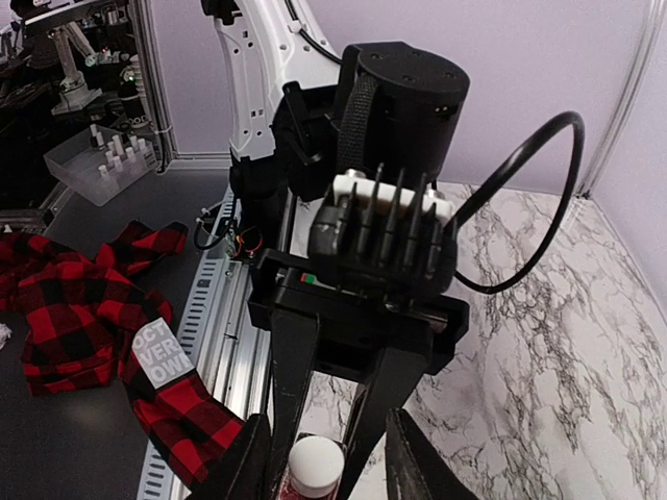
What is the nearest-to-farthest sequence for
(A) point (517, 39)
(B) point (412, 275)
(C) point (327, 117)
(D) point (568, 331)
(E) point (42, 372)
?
(B) point (412, 275) < (C) point (327, 117) < (E) point (42, 372) < (D) point (568, 331) < (A) point (517, 39)

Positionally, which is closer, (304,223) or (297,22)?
(297,22)

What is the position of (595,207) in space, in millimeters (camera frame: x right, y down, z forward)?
(649, -94, 689)

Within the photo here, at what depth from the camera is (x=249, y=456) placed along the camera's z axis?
70mm

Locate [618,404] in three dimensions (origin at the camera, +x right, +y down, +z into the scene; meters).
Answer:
(0.422, 0.226, 0.361)

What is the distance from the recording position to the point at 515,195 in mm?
693

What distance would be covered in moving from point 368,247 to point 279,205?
1.677ft

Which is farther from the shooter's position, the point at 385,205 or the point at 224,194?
the point at 224,194

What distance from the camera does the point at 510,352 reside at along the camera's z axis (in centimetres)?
43.3

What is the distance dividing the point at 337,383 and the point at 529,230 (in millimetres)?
473

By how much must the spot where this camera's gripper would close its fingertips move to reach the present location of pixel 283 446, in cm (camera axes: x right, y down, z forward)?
(-1.7, 2.4, 2.9)

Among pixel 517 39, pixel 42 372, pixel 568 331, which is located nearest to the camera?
pixel 42 372

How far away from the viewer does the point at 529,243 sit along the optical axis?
1.930ft

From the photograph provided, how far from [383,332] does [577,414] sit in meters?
0.429

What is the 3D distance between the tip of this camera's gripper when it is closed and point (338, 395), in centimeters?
32.2

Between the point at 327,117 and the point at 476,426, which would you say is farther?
the point at 476,426

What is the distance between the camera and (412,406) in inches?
15.10

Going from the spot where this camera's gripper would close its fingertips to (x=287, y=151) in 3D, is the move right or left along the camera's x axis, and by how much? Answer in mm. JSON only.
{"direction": "left", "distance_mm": 29}

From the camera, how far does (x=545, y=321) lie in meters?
0.469

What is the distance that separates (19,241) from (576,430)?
90.0cm

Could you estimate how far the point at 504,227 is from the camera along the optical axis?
61.5cm

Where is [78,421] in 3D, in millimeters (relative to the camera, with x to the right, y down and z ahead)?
(-306, 217, 338)

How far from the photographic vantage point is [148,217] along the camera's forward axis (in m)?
0.605

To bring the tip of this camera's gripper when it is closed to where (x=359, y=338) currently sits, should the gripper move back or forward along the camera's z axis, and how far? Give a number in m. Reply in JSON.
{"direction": "forward", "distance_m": 0.051}

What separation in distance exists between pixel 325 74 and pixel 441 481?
26.8 centimetres

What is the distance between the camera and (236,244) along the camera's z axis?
21.27 inches

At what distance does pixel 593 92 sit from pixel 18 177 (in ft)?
10.399
